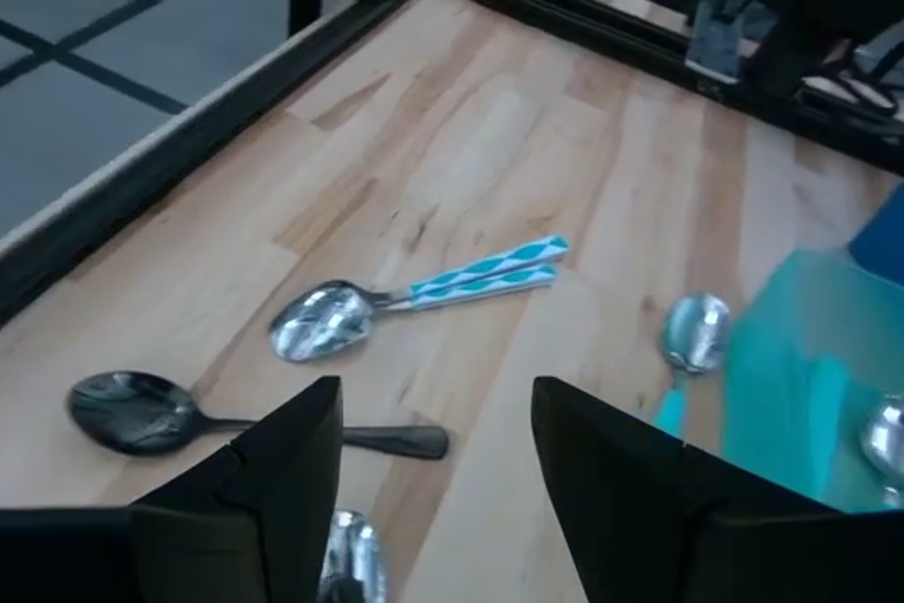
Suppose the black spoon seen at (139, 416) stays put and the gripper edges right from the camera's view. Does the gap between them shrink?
No.

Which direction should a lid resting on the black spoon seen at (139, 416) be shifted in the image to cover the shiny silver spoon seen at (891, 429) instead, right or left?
Right.

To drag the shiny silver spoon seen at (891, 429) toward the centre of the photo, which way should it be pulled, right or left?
Left.

